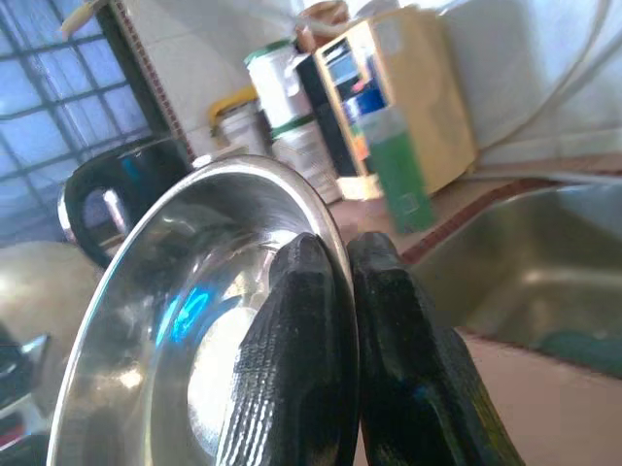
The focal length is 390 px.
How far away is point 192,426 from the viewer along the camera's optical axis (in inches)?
6.43

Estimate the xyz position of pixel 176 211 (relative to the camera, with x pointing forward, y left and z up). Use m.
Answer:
(0.167, 0.057, 0.008)

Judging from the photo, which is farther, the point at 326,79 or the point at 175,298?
the point at 326,79

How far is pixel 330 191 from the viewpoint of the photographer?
0.846 metres

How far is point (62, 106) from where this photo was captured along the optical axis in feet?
3.413

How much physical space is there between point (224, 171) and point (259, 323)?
0.085 metres

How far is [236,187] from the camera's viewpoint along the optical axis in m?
0.147

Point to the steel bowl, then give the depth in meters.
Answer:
(184,320), 0.183 meters

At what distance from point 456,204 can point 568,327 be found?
8.28 inches

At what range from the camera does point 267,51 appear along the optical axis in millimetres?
795

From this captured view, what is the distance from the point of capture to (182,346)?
0.590ft

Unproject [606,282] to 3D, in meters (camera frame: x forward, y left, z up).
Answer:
(0.502, -0.380, -0.068)

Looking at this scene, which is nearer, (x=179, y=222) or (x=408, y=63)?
(x=179, y=222)

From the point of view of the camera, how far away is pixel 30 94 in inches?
39.82

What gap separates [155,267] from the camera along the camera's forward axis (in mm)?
180

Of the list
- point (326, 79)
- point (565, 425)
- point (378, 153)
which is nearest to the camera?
point (565, 425)

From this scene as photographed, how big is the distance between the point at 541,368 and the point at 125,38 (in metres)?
1.132

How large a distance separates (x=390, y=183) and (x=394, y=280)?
463 millimetres
